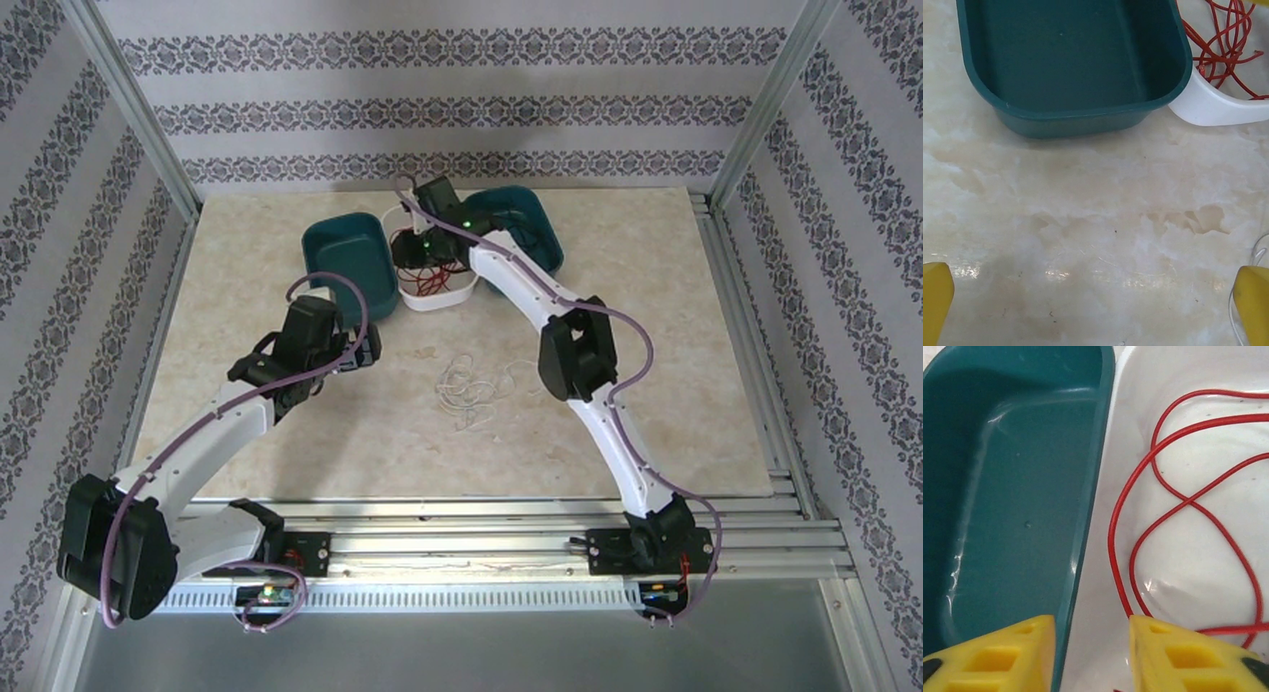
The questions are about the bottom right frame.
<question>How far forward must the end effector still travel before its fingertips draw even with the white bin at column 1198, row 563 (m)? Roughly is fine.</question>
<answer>Approximately 0.07 m</answer>
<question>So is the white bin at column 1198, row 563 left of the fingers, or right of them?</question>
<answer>Right</answer>
